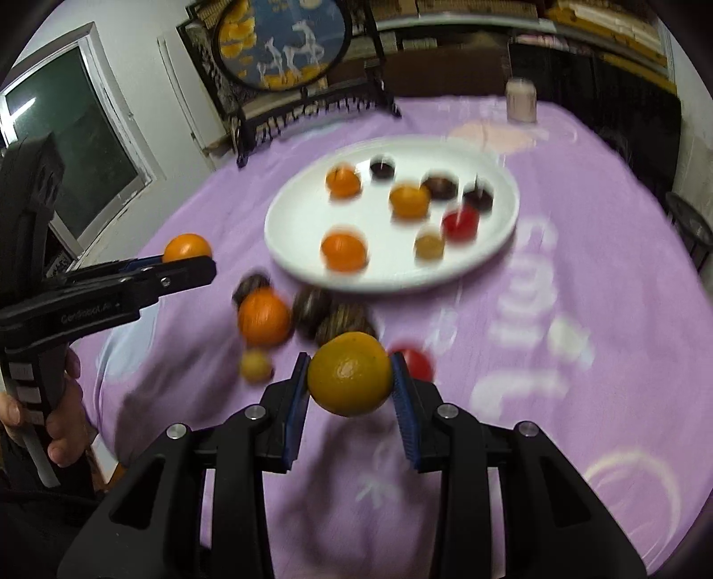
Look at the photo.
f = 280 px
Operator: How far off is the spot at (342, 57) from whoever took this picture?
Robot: Close to 44.7 centimeters.
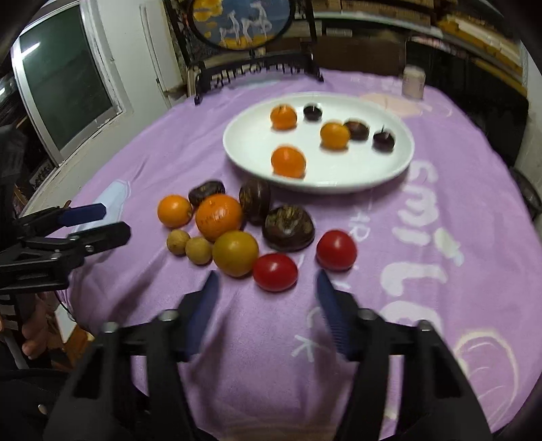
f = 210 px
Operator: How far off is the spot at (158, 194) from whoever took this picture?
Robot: Close to 25.6 centimeters.
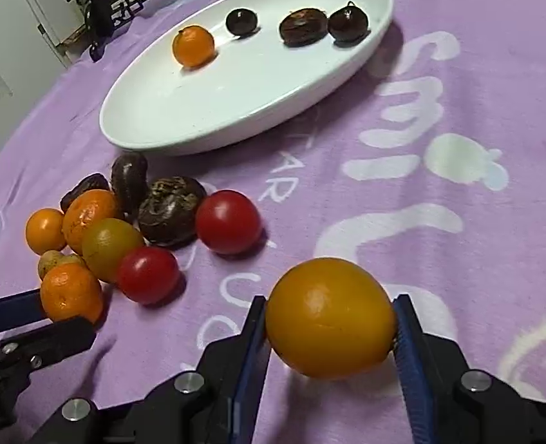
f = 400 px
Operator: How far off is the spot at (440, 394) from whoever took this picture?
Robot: Close to 7.1 centimeters.
